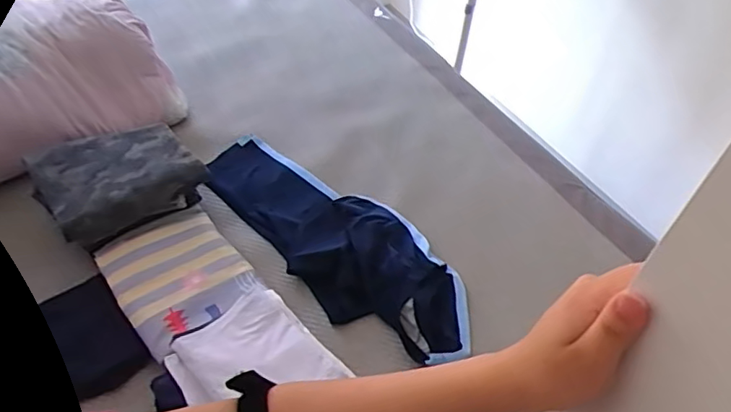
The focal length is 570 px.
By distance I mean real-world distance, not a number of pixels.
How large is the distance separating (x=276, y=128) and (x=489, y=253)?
71.2 cm

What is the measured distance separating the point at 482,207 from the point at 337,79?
1.898 ft

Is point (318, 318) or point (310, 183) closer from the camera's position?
point (318, 318)

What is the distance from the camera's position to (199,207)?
4.359 ft

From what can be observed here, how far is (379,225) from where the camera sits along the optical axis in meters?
1.321

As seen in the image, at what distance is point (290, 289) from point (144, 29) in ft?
2.828

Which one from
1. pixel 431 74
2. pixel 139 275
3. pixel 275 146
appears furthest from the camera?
pixel 431 74

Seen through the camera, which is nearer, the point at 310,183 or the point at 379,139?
the point at 310,183

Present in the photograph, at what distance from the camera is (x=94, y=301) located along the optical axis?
45.19 inches

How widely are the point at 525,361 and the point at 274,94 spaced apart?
1.432 m

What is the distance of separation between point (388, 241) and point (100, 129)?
74.4 centimetres

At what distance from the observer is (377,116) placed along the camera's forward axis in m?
1.635

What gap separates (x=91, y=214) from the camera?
115.6 centimetres

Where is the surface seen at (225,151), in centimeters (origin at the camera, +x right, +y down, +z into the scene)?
(-36.6, -14.2, 148.8)

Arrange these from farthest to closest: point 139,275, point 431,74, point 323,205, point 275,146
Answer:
point 431,74 > point 275,146 > point 323,205 > point 139,275

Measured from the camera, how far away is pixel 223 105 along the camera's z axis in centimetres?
172.0

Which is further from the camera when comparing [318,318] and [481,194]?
[481,194]

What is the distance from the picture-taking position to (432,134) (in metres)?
1.638

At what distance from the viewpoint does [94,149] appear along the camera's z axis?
1260mm

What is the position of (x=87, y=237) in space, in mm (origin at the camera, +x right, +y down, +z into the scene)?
(-563, 64, 1157)

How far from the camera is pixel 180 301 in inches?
44.06

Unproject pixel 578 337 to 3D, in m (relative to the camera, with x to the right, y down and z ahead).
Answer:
(0.115, 0.071, 0.307)

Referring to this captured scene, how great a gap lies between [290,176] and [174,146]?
0.309 m
